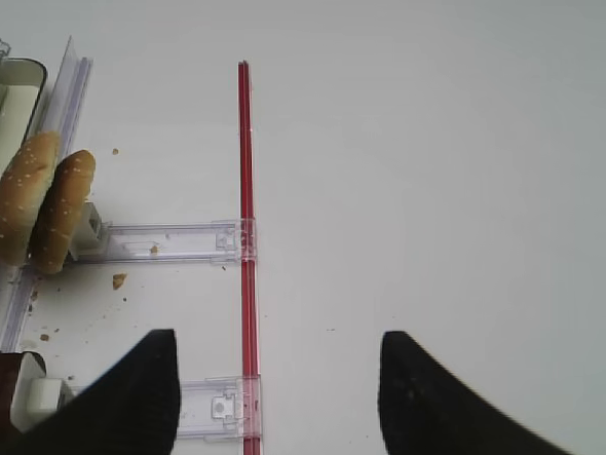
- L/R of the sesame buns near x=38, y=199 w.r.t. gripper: left
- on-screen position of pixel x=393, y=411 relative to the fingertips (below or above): below
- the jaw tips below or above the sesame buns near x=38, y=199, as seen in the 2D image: below
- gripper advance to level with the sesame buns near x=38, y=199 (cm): 15.0
